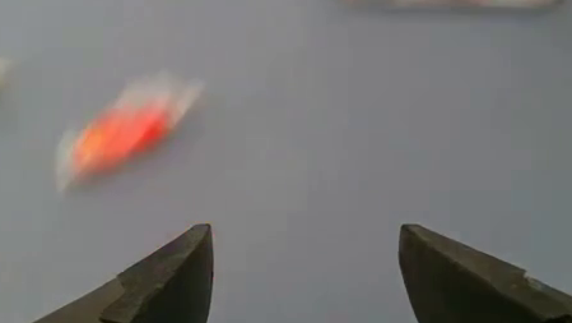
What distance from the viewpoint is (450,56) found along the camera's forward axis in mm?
228

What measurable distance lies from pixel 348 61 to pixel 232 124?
0.243ft

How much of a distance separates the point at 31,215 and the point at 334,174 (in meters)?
0.140

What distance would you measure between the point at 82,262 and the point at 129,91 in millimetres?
101

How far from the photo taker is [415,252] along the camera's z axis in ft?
0.321

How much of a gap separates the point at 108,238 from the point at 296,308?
3.39 inches

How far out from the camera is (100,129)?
20.2 cm

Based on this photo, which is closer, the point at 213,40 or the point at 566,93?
the point at 566,93

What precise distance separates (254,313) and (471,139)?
0.126 metres

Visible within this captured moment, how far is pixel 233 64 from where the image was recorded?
0.772 feet

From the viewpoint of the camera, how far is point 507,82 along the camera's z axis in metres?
0.215

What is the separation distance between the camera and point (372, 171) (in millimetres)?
187

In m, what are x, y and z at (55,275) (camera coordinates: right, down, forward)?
(-0.096, 0.047, 0.165)

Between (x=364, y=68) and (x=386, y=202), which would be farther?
(x=364, y=68)

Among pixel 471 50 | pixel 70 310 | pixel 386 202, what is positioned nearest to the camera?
pixel 70 310

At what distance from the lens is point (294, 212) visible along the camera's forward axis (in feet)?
0.580

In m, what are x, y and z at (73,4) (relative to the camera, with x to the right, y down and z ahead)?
(-0.147, -0.108, 0.282)

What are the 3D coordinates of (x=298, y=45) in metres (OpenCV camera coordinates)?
(0.007, -0.067, 0.242)

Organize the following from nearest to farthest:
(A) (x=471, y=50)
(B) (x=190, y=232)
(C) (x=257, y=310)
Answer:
1. (B) (x=190, y=232)
2. (C) (x=257, y=310)
3. (A) (x=471, y=50)

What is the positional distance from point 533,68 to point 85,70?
0.247 meters

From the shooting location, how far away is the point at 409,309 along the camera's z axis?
0.494 ft

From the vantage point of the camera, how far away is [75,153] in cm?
19.8
